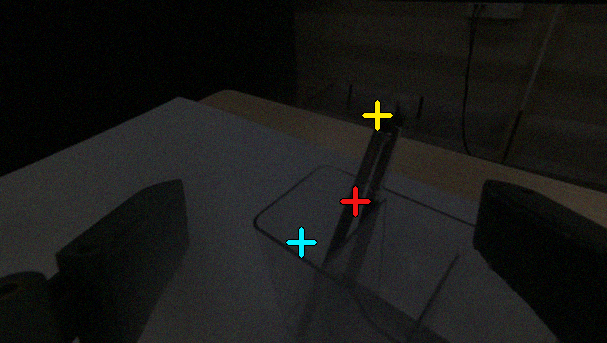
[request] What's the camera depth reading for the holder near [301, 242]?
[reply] about 19.2 cm
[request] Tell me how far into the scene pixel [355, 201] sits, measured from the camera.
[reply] about 16.7 cm
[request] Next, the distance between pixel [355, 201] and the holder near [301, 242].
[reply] about 4.7 cm
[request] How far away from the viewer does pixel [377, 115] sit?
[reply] about 180.5 cm
